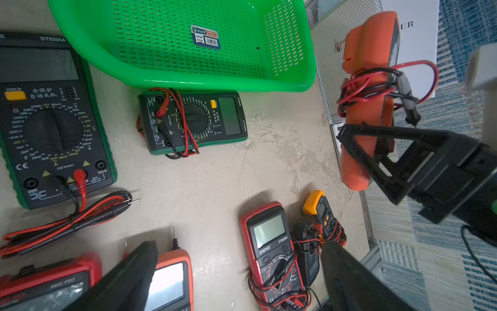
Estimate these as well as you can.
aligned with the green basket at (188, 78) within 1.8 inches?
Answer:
No
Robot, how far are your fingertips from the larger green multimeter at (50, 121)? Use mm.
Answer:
225 millimeters away.
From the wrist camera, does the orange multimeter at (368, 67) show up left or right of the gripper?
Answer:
Right, as far as I can tell.
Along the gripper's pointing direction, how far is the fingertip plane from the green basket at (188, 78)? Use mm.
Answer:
About 144 millimeters, forward only.
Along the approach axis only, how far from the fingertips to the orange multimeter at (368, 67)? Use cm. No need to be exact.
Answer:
Roughly 14 centimeters.
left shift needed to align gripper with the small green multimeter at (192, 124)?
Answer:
Yes
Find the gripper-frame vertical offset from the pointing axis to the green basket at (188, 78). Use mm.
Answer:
The up/down move of the end effector in its own frame that lines it up with the green basket at (188, 78) is 68 millimeters up.
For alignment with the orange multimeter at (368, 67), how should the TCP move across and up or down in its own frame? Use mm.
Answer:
Shift 138 millimeters to the right and 79 millimeters up.
